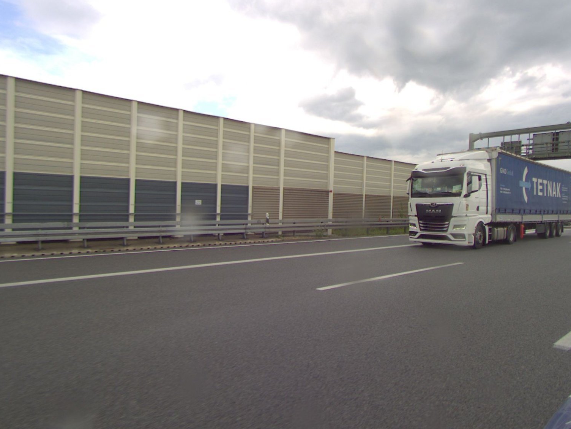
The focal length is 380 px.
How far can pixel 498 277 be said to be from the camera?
8.20 metres

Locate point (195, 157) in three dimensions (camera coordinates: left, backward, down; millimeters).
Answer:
(4028, -16715, -2450)

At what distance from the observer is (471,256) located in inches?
476

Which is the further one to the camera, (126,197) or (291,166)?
(291,166)

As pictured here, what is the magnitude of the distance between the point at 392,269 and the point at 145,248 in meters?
8.26

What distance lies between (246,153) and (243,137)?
731 mm

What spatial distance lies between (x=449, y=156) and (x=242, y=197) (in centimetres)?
956

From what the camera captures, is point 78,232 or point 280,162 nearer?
point 78,232

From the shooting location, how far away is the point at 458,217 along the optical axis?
48.1ft

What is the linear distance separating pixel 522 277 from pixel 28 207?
1470 cm

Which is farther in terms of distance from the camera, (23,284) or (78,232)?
(78,232)

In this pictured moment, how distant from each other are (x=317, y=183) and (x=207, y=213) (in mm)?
7403

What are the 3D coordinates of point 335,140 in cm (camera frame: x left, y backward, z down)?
(-299, -2257, -423)

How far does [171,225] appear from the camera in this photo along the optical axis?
14.5m

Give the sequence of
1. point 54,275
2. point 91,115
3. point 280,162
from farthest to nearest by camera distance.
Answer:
point 280,162, point 91,115, point 54,275

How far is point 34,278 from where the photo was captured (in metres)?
7.38

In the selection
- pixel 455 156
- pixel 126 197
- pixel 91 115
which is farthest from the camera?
pixel 455 156

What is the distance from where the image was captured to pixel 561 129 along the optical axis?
3284cm

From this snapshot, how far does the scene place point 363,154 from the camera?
30533 mm

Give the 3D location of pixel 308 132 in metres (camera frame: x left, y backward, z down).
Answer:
(-1.27, -21.27, -4.45)

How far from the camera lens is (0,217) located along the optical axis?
12259mm

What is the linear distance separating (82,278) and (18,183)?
7.22 m

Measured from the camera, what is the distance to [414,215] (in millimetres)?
16085
